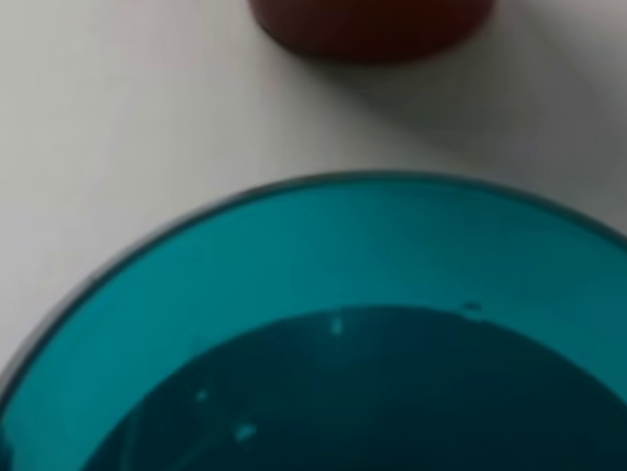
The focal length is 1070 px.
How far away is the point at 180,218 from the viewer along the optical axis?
238 mm

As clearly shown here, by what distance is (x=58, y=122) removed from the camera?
0.256 m

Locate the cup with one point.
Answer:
(387, 422)

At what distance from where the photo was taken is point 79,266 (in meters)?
0.229

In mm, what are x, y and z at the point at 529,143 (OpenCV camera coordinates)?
(51, -22, 252)

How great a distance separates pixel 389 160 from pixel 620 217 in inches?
2.14

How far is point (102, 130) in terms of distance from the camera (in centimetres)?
25.4

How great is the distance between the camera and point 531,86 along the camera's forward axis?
0.868ft

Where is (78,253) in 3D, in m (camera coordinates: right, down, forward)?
(-0.050, 0.004, 0.231)

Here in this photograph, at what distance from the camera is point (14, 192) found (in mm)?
242

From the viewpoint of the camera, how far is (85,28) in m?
0.278

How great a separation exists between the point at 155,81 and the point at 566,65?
4.09 inches

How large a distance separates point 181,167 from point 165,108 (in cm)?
2.1

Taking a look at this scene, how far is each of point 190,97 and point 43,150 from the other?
37mm

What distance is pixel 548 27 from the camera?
0.279 metres
